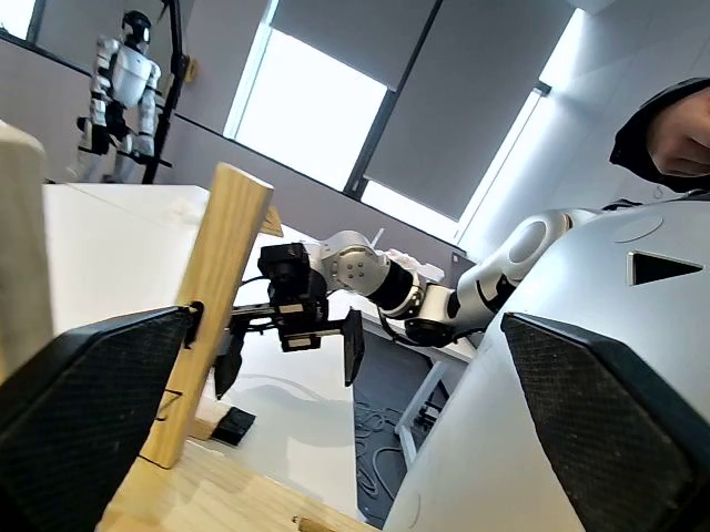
Which is nearer to the camera, would you say: the spot at pixel (545,337) or the spot at pixel (659,394)?
the spot at pixel (659,394)

Which is nearer to the camera, would you say: the spot at pixel (576,338) or the spot at pixel (257,378)?
the spot at pixel (576,338)

Which is nearer to the camera, would you say: the spot at pixel (234,207) or the spot at pixel (105,453)?
the spot at pixel (105,453)

Give me the depth of the spot at pixel (559,380).
7.3 centimeters

Determine the distance from the spot at pixel (105,453) to the spot at pixel (559,380).
9.3 centimeters

